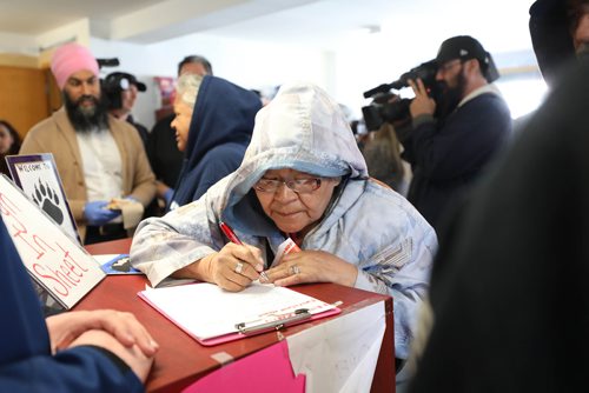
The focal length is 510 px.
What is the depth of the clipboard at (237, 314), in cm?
72.8
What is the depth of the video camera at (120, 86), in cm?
298.2
